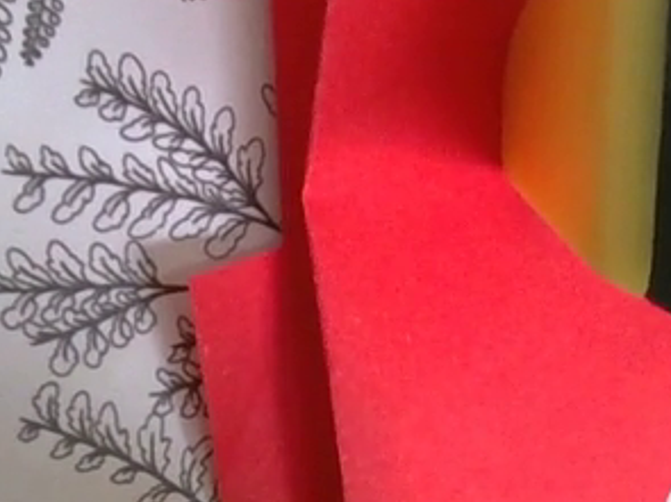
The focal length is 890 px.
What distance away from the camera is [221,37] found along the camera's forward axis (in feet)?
0.287

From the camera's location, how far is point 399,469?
96 mm

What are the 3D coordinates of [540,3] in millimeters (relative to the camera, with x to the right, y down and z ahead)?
(19, -23, 88)

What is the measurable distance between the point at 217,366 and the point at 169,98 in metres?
0.025

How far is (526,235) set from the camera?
0.104 metres

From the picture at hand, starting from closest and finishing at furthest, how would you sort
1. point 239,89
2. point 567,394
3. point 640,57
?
point 640,57 < point 239,89 < point 567,394

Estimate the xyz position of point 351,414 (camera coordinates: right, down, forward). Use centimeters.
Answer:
(0.2, 1.7, 9.3)

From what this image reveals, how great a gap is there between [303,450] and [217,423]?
10mm

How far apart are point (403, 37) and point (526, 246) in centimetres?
2.8

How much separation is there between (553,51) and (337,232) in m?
0.027

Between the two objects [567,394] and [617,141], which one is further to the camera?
[567,394]

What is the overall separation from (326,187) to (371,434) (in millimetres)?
27

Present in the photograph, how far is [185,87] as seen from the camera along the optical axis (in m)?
0.085

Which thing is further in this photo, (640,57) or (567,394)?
(567,394)

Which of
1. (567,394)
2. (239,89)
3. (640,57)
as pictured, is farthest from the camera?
(567,394)

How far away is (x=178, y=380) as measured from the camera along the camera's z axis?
8.3cm

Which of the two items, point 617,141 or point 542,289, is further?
point 542,289

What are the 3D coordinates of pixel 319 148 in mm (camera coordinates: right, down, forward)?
(-2, -10, 92)

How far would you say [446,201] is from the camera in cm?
9.9

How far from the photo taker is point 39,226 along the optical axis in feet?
0.253

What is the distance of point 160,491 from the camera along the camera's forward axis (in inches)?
3.22

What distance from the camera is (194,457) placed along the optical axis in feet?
0.276
